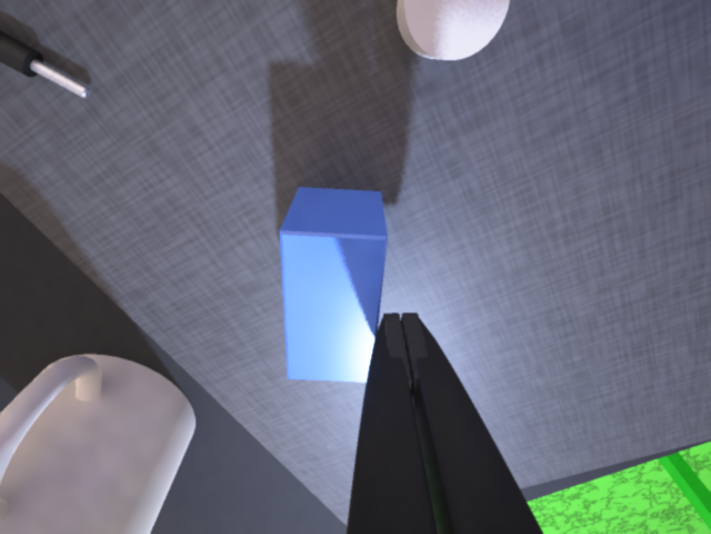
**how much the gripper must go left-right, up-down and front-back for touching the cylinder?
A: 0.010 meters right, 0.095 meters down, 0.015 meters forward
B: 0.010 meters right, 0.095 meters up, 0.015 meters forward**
B: 0.010 meters right, 0.095 meters up, 0.015 meters forward

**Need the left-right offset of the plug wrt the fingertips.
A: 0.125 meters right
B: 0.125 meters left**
B: 0.125 meters left

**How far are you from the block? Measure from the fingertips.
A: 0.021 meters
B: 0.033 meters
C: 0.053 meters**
B: 0.033 meters

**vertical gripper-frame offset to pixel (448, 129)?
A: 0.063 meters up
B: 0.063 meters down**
A: 0.063 meters up

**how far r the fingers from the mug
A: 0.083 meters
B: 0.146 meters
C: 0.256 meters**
B: 0.146 meters

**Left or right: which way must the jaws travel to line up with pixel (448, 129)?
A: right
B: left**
A: right

